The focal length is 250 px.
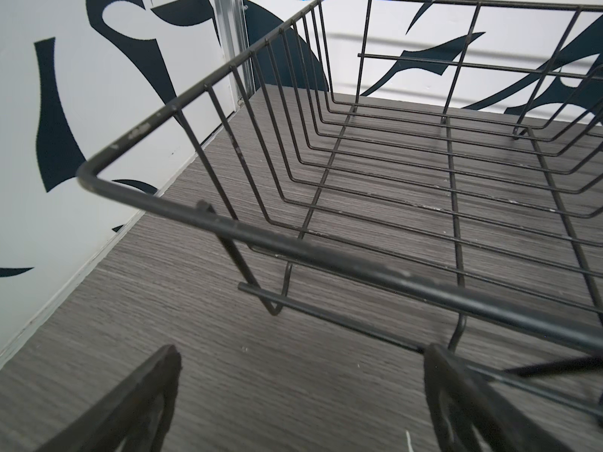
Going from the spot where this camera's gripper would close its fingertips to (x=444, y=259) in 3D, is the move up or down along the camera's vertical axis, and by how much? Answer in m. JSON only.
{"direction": "up", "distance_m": 0.024}

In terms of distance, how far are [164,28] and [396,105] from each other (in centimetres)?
32.0

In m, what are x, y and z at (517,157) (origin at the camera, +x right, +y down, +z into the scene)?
(0.241, -0.072, 0.284)

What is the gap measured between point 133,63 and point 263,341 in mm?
302

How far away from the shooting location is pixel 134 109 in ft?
0.917

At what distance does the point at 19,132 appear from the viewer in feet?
0.630

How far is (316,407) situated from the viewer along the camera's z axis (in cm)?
13.8

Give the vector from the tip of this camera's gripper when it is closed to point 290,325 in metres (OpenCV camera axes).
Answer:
(-0.006, 0.013, 0.068)

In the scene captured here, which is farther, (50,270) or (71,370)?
(50,270)

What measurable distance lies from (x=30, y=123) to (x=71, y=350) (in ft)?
0.569

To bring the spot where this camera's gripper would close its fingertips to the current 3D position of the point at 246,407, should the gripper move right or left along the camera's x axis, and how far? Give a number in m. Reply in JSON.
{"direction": "left", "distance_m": 0.028}

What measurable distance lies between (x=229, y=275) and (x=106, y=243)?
0.193m

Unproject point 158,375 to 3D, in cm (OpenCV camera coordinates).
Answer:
(-4.7, 4.6, 8.3)

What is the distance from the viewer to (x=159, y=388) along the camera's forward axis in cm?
8.4

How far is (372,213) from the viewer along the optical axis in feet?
0.726

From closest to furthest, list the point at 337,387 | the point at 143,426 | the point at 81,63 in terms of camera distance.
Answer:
the point at 143,426, the point at 337,387, the point at 81,63

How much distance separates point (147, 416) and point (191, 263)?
129mm

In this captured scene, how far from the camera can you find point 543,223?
0.692 feet

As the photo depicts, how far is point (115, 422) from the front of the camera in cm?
6.5

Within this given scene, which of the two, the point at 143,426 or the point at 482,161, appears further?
the point at 482,161

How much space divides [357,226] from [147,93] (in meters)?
0.284

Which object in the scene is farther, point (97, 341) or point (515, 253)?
point (515, 253)

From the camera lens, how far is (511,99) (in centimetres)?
35.5

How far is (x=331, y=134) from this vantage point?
0.310 metres

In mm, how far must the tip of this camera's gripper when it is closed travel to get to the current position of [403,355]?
88

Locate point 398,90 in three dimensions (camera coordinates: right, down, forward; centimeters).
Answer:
(14.9, -19.7, 38.7)

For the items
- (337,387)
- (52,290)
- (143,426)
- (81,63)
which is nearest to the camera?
(143,426)
